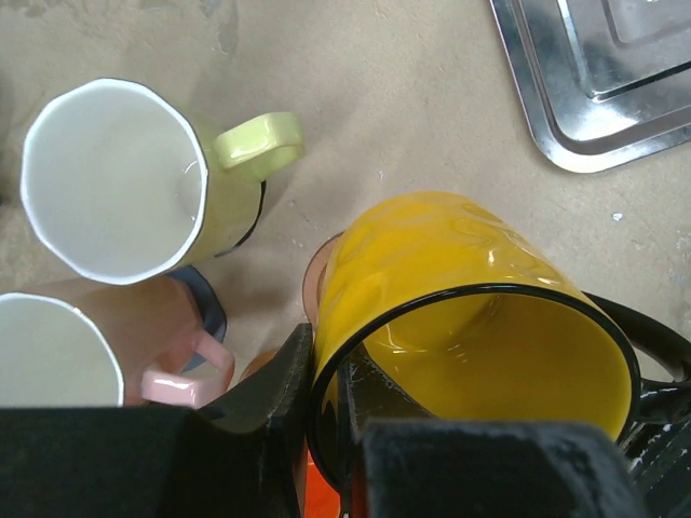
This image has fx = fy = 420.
Query: How far away does point [98, 189] sit from the point where this was shot? (in meters) No need to be exact.
Result: Roughly 0.20 metres
Query: I'm trying to tell which is farther from the camera, point [369, 79] or point [301, 398].
Result: Point [369, 79]
Query: At what distance from the camera does point [376, 175] appear? (in meters) No need to be exact.
Result: Roughly 0.28 metres
